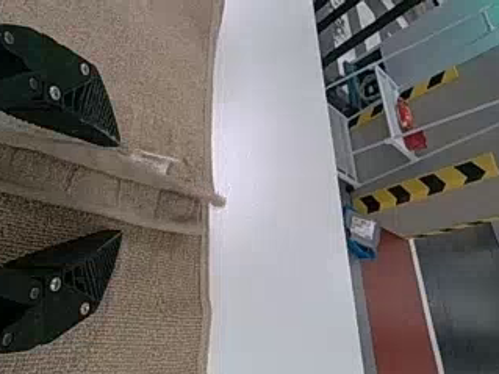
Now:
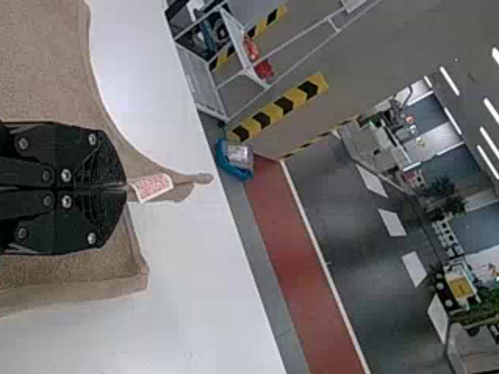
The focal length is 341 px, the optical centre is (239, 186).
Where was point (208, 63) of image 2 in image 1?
[348, 120]
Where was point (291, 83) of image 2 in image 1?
[448, 161]
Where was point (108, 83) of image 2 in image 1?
[229, 261]
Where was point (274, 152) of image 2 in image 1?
[405, 230]
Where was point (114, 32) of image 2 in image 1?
[258, 157]
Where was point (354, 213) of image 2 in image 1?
[493, 318]
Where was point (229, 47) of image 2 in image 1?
[375, 106]
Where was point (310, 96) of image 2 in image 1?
[470, 180]
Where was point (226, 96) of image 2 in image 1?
[361, 161]
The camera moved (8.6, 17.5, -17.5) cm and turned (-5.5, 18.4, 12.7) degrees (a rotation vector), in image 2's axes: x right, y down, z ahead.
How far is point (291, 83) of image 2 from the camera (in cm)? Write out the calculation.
Match in image 1: (448, 161)
Lens distortion: small
Without the rotation = (448, 161) rotated by (5.5, -18.4, -12.7) degrees = (309, 103)
Shift in y = 103 - 83 = 20 px
Pixels from centre = 103 - 186 = -83 px
Depth = (focal length * move down - pixels from centre * move ahead) / shift = (341 * 17.5 - (-83) * (-17.5)) / 20 = (5967.5 - 1452.5) / 20 = 4515 / 20 = 225.8 cm
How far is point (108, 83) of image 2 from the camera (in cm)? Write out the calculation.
Match in image 1: (229, 261)
Lens distortion: small
Without the rotation = (229, 261) rotated by (5.5, -18.4, -12.7) degrees = (131, 243)
Shift in y = 243 - 83 = 160 px
Pixels from centre = 243 - 186 = 57 px
Depth = (focal length * move down - pixels from centre * move ahead) / shift = (341 * 17.5 - 57 * (-17.5)) / 160 = (5967.5 - (-997.5)) / 160 = 6965 / 160 = 43.5 cm
